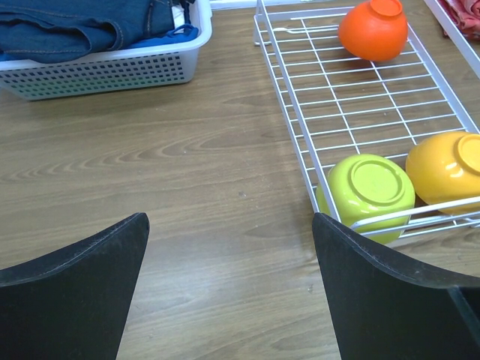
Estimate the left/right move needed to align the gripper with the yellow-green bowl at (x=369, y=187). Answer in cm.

Looks like 14cm to the right.

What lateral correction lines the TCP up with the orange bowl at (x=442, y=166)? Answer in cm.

Should be 24cm to the right.

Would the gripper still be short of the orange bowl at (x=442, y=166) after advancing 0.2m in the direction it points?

No.

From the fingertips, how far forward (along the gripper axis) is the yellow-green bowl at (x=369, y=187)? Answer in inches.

I'd say 5in.

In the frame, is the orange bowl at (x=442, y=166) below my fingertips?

No.

